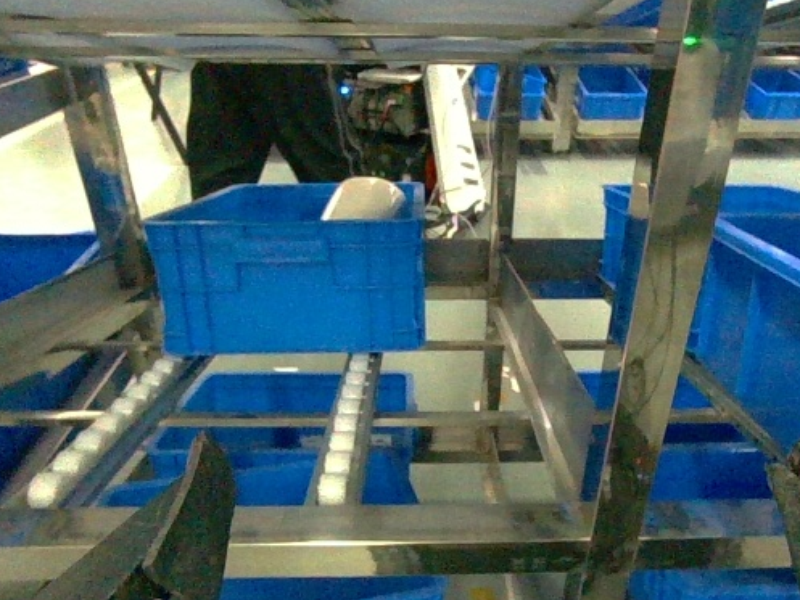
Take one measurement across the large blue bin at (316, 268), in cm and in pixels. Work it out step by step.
Real size ≈ 30.4 cm
Edges: (157, 271), (423, 266)
Apparent size = √((423 − 157)² + (271 − 266)²) = 266 px
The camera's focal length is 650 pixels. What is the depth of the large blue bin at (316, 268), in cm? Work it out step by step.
Depth = focal length × real size / apparent size = 650 × 30.4 / 266 = 74.3 cm
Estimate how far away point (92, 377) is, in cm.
102.5
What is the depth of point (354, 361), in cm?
79.3
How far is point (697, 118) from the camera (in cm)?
32.5
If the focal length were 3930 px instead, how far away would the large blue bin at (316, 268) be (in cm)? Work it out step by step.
Depth = focal length × real size / apparent size = 3930 × 30.4 / 266 = 449.1 cm
